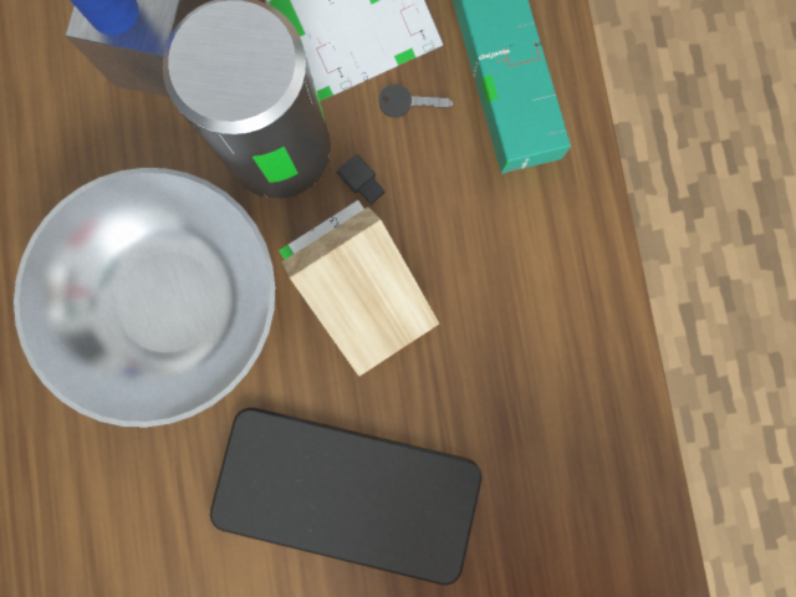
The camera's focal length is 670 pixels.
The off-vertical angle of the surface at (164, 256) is 89°.
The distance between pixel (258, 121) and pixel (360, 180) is 12 centimetres.
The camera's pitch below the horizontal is 84°.
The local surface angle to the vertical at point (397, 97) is 90°.
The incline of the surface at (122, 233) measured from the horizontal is 41°.
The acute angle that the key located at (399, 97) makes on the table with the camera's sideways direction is 13°.
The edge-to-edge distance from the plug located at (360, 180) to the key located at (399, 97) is 3 centimetres.
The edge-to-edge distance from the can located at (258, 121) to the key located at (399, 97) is 4 centimetres.
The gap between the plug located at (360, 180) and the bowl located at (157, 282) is 7 centimetres.
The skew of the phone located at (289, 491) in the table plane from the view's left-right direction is 13°.
